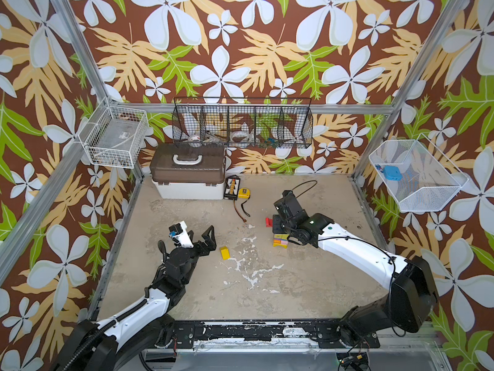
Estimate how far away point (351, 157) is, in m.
1.182
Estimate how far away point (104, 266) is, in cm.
95.2
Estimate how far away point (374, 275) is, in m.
0.480
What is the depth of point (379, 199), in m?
1.074
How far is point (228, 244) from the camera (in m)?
0.974
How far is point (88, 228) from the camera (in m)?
0.839
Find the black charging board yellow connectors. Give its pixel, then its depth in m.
(232, 186), 1.163 m
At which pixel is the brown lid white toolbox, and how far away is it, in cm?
(183, 172), 97.3 cm
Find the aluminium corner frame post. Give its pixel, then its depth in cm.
(409, 91), 87.5 cm
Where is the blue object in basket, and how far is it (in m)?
(391, 172), 0.871 m
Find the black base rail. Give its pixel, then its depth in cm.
(238, 334), 76.4 cm
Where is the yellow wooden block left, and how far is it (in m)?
(225, 251), 0.932 m
